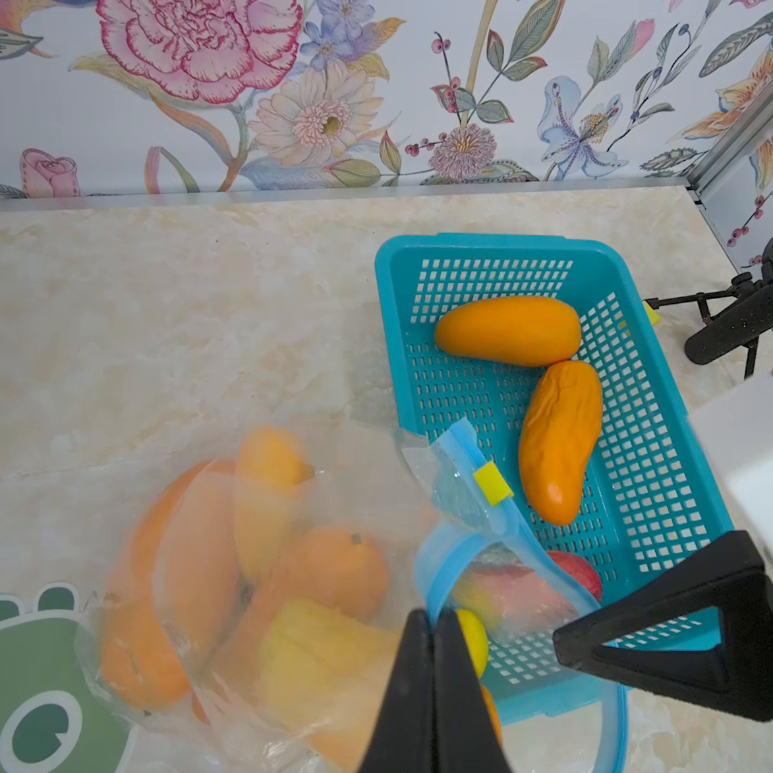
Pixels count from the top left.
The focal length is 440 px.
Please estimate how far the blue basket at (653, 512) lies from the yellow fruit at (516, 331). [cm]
20.5
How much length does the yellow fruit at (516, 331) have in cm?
14.8
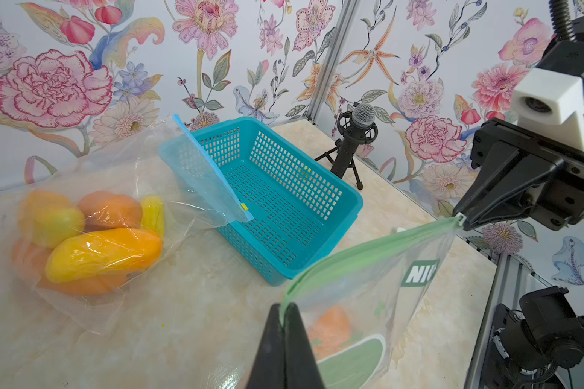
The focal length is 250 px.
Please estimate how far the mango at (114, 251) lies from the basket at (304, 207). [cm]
38.3
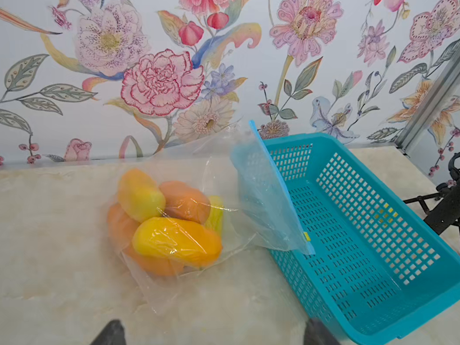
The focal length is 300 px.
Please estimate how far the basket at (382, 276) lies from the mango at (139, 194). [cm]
43.9
